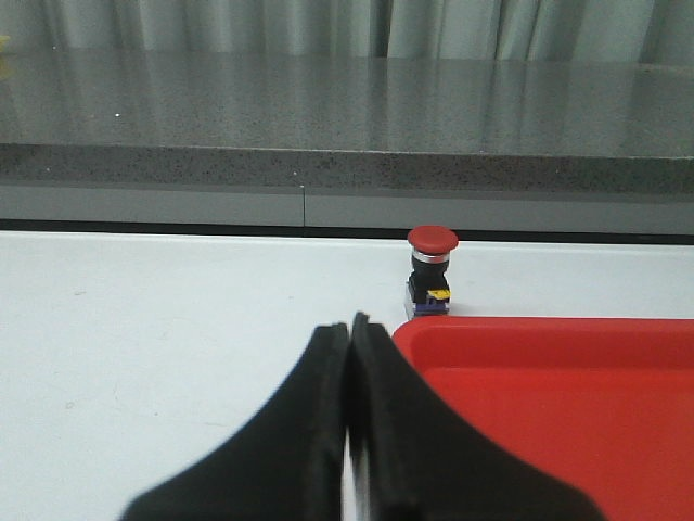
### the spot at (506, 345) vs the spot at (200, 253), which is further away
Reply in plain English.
My answer is the spot at (200, 253).

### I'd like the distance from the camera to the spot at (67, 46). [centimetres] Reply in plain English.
Somewhere near 109.2 cm.

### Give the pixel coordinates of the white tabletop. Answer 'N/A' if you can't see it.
(163, 326)

